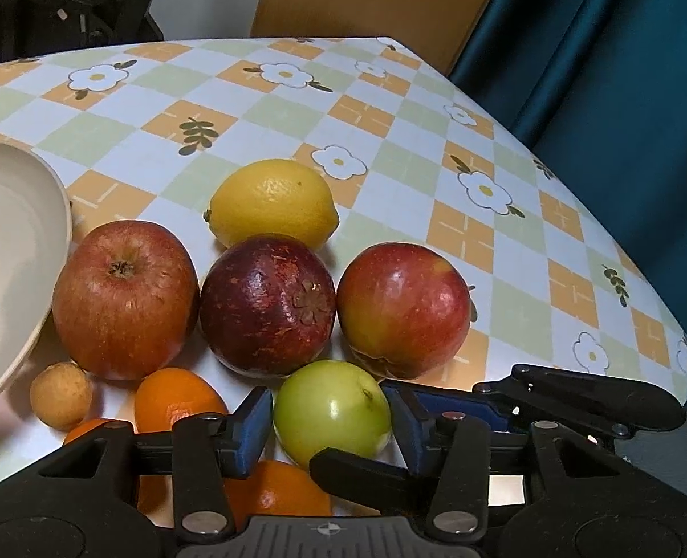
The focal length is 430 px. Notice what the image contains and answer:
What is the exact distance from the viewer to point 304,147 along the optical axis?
31.0cm

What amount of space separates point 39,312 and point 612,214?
55.2 centimetres

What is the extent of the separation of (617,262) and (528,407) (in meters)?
0.318

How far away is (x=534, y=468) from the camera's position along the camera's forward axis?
76 millimetres

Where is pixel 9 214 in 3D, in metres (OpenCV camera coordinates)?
(-0.184, -0.038, 0.181)

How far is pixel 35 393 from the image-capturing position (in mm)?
129

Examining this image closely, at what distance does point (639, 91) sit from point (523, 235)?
0.903 ft

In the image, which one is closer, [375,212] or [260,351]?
[260,351]

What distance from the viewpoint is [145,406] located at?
13.9cm

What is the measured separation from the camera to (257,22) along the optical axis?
1.754 feet

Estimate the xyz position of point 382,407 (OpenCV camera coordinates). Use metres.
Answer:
(0.014, 0.046, 0.149)

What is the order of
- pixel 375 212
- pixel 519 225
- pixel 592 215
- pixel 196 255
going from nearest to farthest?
pixel 196 255, pixel 375 212, pixel 519 225, pixel 592 215

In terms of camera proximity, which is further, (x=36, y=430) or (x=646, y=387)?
(x=646, y=387)

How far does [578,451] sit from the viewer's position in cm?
7.6

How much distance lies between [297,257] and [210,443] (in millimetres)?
94

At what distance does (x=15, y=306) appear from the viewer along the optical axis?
0.517 feet

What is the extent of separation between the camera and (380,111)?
38.6 centimetres

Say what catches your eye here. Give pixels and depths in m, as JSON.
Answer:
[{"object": "worktop", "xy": [395, 139], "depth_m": 0.361}, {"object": "green fruit", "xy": [333, 407], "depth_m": 0.141}, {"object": "dark red fruit", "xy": [268, 305], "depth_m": 0.155}]
